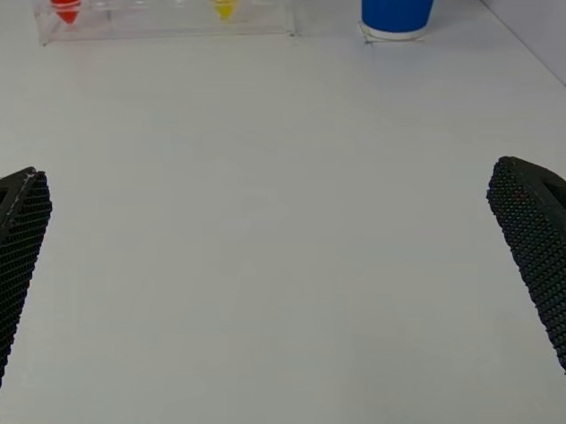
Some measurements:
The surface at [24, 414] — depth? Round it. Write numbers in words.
Nine inches.
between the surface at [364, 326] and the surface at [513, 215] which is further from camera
The surface at [364, 326].
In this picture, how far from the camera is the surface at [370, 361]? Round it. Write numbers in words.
Ten inches.
